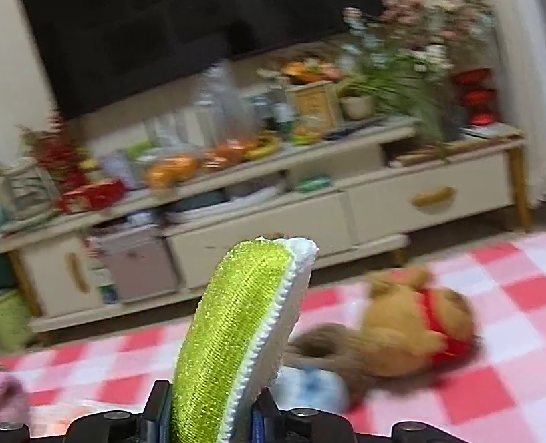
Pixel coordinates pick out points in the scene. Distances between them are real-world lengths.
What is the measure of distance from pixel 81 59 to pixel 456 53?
3.861 feet

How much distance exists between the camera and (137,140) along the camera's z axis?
5.343ft

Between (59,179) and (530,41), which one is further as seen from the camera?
(59,179)

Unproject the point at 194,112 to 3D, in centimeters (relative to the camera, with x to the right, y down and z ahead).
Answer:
(-24.3, -35.2, 159.7)

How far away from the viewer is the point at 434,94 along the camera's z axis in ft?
4.521

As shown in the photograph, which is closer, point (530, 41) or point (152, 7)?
point (530, 41)

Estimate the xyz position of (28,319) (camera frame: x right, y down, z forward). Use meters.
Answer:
(-0.845, 0.330, 1.604)

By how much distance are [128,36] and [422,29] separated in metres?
0.900

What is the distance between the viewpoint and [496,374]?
1.103ft

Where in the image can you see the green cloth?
(230, 377)

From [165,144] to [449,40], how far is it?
36.30 inches

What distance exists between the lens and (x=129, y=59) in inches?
59.86

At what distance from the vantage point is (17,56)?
5.133 ft

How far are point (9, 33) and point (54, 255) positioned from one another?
82.3 cm

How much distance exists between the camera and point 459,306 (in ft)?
1.210

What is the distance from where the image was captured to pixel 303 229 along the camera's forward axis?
4.583 ft

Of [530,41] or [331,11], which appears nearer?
[530,41]

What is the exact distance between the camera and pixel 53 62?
5.011 ft
